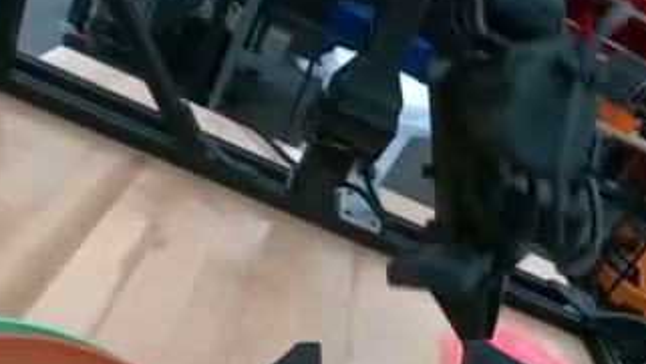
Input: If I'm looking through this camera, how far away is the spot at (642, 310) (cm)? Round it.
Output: Approx. 304 centimeters
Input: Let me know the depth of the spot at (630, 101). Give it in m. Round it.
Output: Approx. 3.77 meters
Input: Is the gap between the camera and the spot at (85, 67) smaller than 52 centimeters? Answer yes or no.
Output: No
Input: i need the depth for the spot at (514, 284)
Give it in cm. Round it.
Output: Approx. 77 centimeters
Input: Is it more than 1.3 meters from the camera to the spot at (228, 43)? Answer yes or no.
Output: Yes
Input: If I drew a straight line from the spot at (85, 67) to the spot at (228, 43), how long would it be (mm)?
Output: Approx. 2337 millimeters
